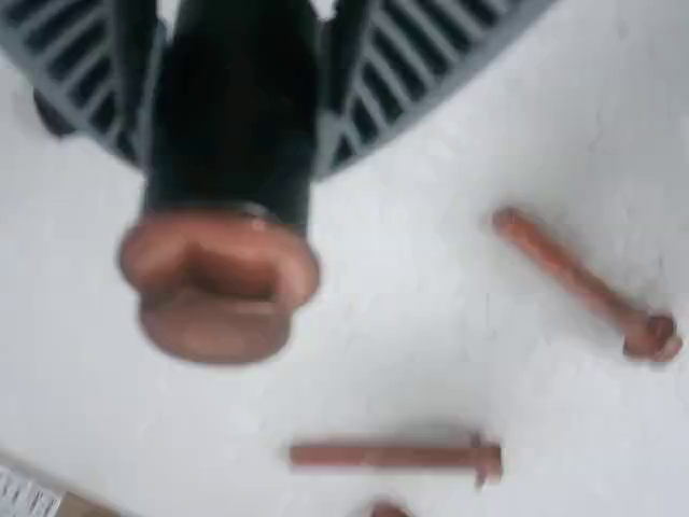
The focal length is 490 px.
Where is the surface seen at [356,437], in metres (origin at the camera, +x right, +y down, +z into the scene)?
(0.010, 0.104, 0.272)

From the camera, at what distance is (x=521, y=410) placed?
0.266m

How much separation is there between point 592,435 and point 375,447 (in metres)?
0.113

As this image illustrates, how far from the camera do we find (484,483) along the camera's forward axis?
0.818 feet

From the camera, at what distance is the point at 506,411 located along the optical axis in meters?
0.267

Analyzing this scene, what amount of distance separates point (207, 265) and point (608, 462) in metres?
0.245

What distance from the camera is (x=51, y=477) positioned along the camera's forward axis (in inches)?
11.28

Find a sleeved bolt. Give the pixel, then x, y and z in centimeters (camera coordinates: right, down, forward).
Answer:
(216, 282), at (-2.4, 0.6, 9.5)

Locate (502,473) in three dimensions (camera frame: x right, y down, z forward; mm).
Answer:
(83, 112, 247)

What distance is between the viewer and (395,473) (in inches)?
10.24

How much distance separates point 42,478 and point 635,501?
32.2 centimetres

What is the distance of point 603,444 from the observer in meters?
0.251

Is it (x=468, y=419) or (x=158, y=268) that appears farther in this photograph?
(x=468, y=419)

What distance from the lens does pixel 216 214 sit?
91mm

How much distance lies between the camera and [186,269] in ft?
0.312

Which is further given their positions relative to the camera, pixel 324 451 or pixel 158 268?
pixel 324 451
